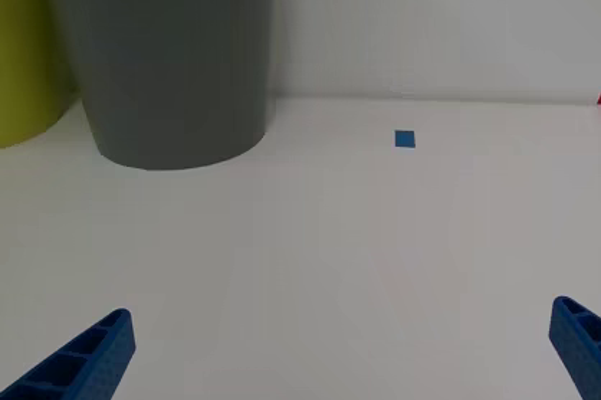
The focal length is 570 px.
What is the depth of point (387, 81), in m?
0.634
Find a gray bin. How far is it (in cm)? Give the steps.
Position in the image: (164, 13)
Endpoints: (57, 18), (270, 21)
Span in pixels = √((270 - 57)² + (21 - 18)²) = 213 px
Real span ≈ 16.7 cm
Distance = focal length · real span / span in pixels = 570 · 16.7 / 213 = 44.7 cm
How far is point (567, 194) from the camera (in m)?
0.454
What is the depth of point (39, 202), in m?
0.424
